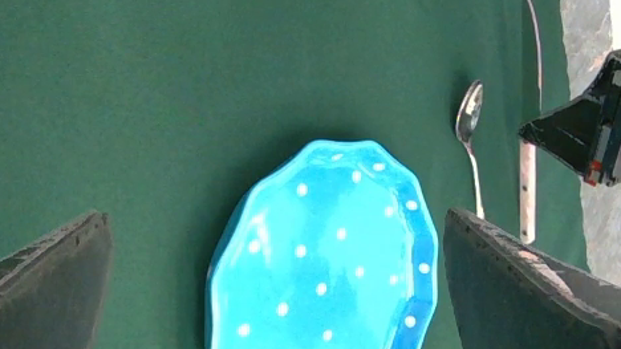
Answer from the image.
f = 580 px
* **end effector tip to the spoon at (474, 96) distance:** 363 millimeters
